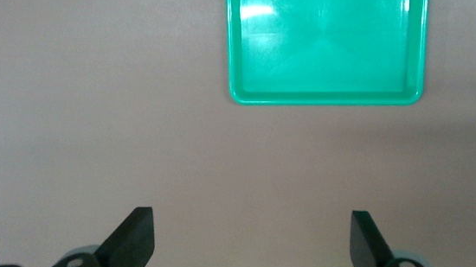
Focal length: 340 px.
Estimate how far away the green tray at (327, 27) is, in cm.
57.4
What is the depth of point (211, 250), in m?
0.693
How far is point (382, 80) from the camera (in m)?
0.599
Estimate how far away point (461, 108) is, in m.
0.598
